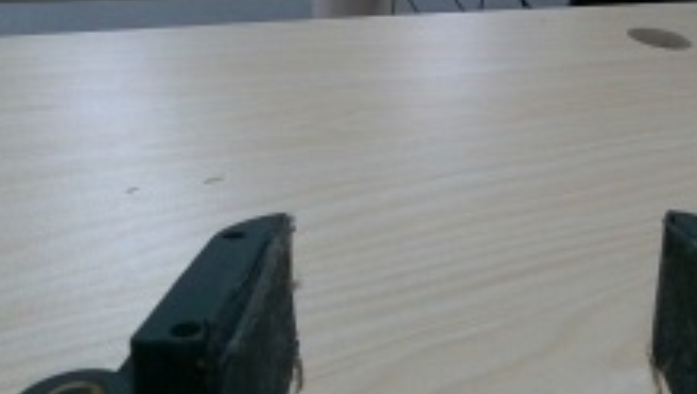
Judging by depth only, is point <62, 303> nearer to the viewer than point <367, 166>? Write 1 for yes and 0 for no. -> 1
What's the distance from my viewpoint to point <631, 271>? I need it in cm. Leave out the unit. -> 25
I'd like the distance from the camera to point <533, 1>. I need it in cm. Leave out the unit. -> 178
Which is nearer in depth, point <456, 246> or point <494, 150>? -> point <456, 246>
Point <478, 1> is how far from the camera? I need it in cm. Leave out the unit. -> 176
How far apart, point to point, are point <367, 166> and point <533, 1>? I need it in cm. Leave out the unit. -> 162
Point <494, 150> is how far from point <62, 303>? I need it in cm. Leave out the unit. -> 20
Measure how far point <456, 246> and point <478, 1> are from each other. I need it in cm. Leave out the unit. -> 161
